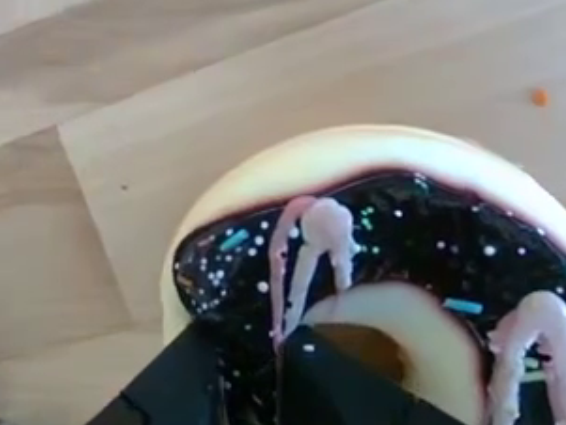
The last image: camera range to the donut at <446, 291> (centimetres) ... 9.7
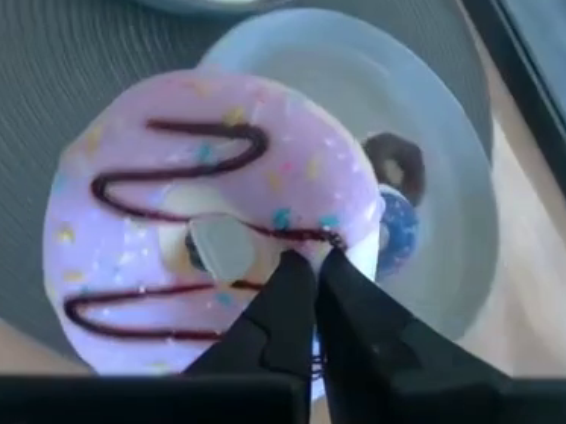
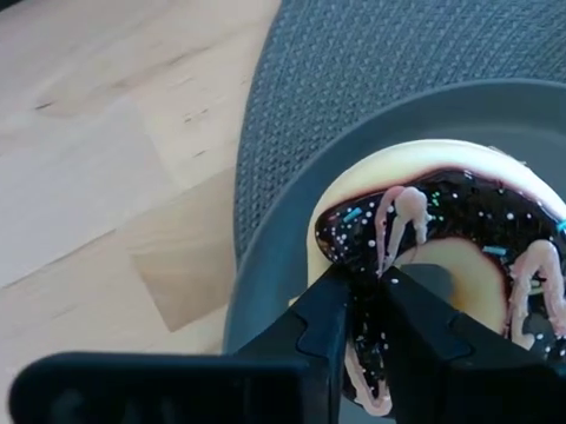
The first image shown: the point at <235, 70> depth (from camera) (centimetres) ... 10.9
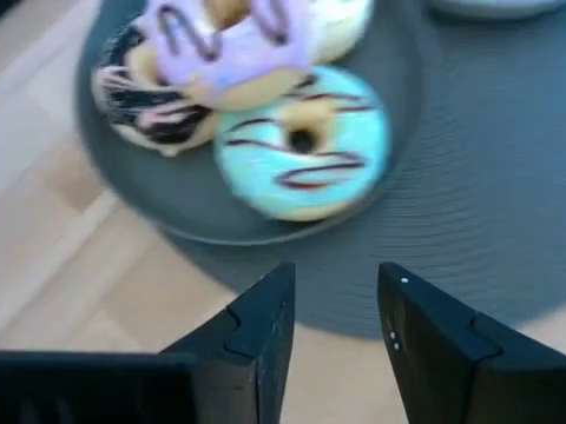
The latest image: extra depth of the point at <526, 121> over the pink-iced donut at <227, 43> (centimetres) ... 5.0
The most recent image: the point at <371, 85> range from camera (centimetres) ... 20.6
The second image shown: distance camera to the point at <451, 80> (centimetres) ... 34.8
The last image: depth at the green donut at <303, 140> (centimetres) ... 18.5
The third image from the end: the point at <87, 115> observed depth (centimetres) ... 21.6
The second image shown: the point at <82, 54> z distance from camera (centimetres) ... 22.2
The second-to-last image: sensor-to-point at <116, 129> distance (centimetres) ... 15.0
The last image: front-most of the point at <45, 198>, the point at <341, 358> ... point at <341, 358>
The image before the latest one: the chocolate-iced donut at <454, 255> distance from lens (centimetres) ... 9.9
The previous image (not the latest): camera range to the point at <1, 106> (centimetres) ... 15.3
